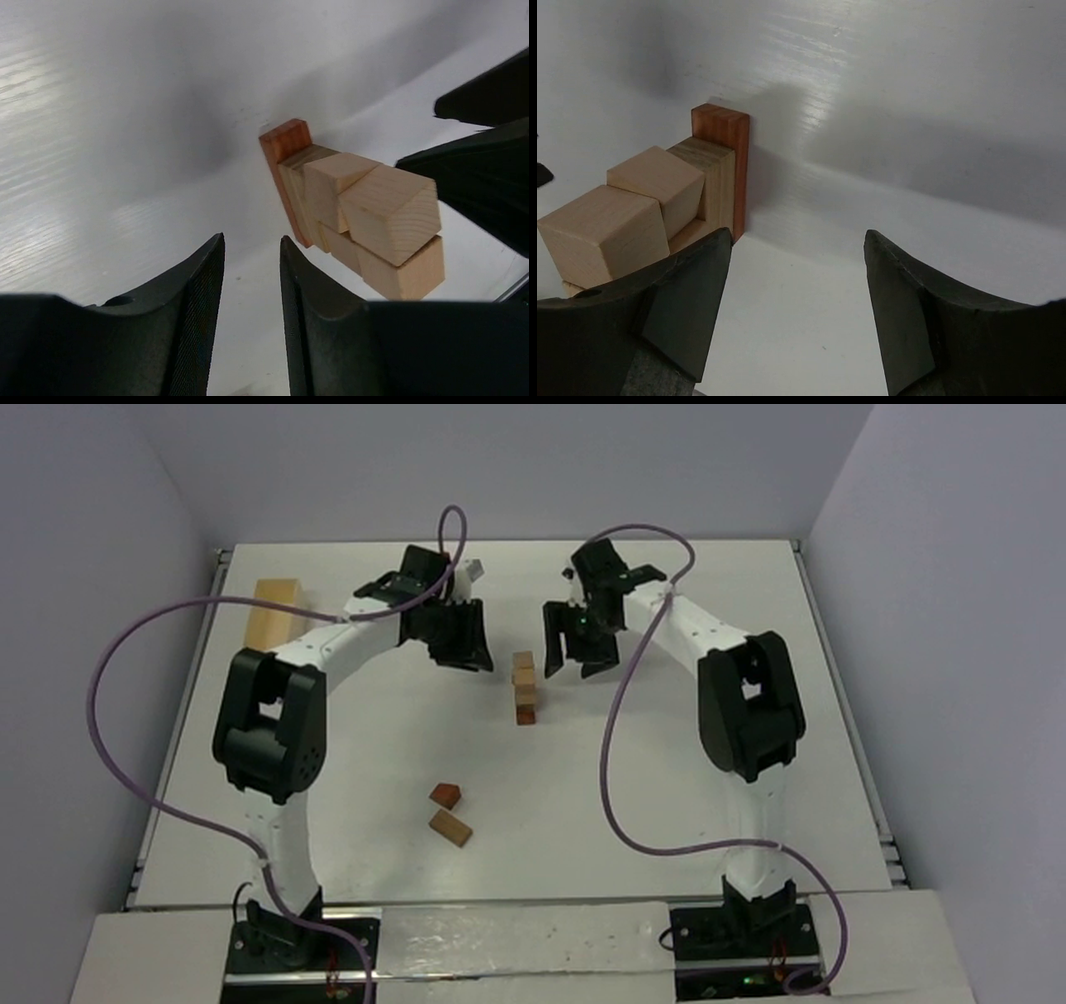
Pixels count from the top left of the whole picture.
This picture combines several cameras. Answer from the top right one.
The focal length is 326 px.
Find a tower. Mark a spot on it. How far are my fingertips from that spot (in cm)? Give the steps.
Where the fingertips would meet: at (796, 236), depth ≈ 14.9 cm
Tower: at (670, 199), depth ≈ 13.6 cm
Forward = object depth - fingertip depth = 13.6 - 14.9 = -1.3 cm
Right of the fingertips ≈ -5.3 cm
Down from the fingertips ≈ -1.7 cm
Straight-line distance = sqrt(forward^2 + right^2 + down^2) = sqrt((-1.3)^2 + (-5.3)^2 + (-1.7)^2) = 5.7 cm
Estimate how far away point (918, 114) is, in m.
0.153
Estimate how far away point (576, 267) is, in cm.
12.1
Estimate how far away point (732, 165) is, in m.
0.183
